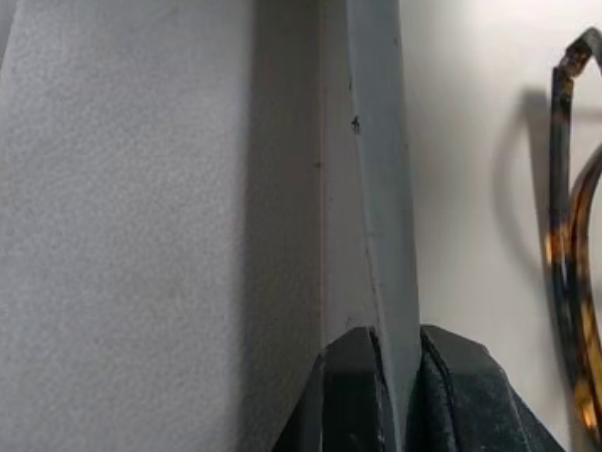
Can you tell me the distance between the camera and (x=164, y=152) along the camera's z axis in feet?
0.417

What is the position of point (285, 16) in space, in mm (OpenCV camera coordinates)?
(-3, -50, 165)

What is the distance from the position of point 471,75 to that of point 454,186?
0.121ft

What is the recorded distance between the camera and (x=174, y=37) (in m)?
0.145

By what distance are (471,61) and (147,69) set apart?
0.086m

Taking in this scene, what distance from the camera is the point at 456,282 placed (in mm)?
140

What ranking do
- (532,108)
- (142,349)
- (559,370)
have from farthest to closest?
1. (532,108)
2. (559,370)
3. (142,349)

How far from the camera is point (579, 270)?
0.472ft

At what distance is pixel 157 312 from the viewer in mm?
107

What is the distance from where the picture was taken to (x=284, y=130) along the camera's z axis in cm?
14.5

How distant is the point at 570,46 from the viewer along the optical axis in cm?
18.2

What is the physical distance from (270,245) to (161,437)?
44 mm

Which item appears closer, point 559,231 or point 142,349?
point 142,349

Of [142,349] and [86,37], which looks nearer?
[142,349]

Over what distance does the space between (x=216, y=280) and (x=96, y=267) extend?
0.020 meters

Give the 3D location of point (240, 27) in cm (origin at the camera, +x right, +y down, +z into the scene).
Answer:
(-1.3, -4.5, 15.6)

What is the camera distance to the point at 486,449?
0.207 feet

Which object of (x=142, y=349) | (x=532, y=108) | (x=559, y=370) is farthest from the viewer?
(x=532, y=108)

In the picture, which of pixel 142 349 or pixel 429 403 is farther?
pixel 142 349

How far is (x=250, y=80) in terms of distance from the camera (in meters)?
0.148

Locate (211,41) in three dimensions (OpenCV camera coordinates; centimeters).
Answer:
(-1.9, -4.0, 15.0)

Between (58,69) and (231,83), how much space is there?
1.38 inches

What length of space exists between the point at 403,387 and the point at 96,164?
0.071 metres
